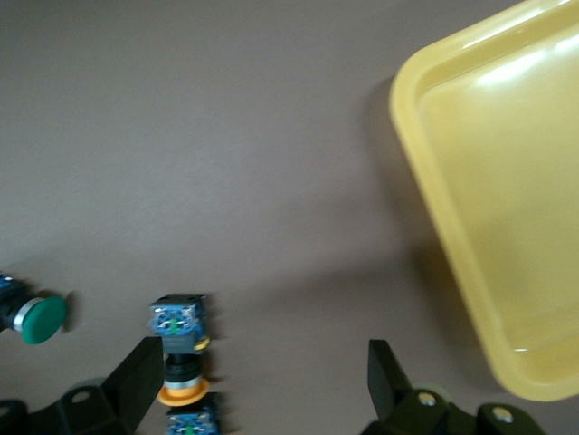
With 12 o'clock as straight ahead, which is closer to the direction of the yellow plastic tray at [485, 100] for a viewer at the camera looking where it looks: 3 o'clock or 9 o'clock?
3 o'clock

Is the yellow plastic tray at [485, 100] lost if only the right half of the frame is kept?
no

